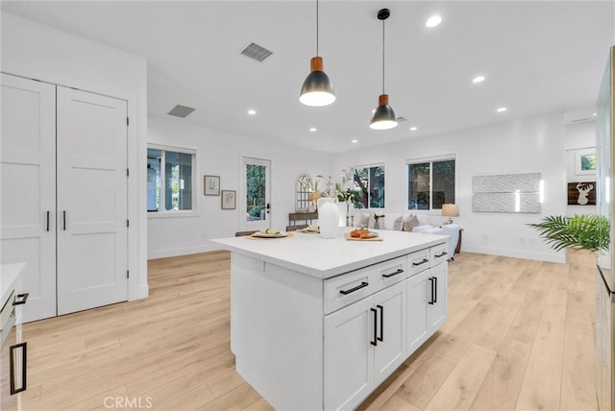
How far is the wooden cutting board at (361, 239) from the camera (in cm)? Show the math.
Endpoints: (345, 237), (382, 238)
True span ≈ 28.1 cm
Apparent span = √((382 − 345)² + (238 − 237)²) = 37 px
Focal length ≈ 260 px
Distance = focal length × true span ÷ apparent span = 260 × 28.1 ÷ 37 = 197.5 cm
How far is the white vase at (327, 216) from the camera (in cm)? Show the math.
Endpoints: (328, 198), (329, 238)
True span ≈ 32.8 cm
Apparent span = √((329 − 328)² + (238 − 198)²) = 40 px
Distance = focal length × true span ÷ apparent span = 260 × 32.8 ÷ 40 = 213.2 cm
